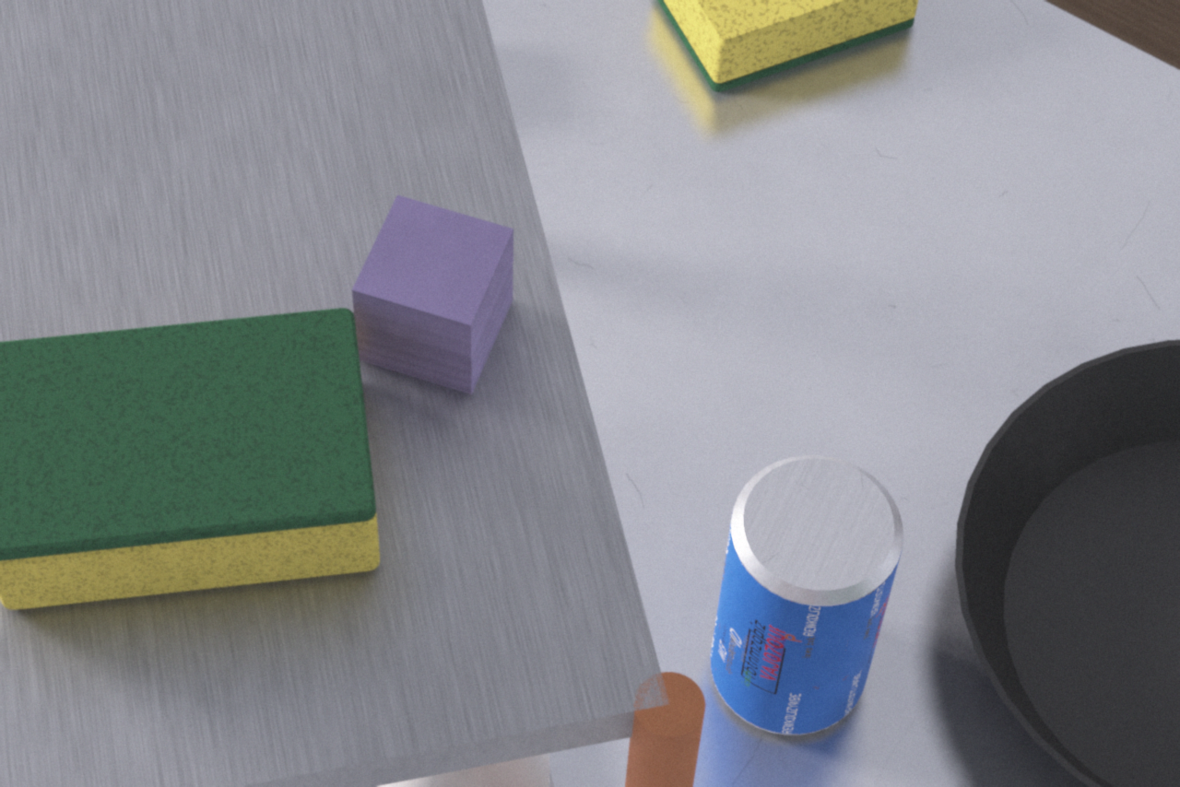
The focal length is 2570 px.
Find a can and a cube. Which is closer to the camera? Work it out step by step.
Can: pixel (804, 593), depth ≈ 96.6 cm
Cube: pixel (433, 293), depth ≈ 73.2 cm
Compare the depths: 73.2 < 96.6
Closer to the camera: cube
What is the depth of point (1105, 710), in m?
1.073
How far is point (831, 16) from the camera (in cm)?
123.9
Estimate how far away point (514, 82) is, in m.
1.251
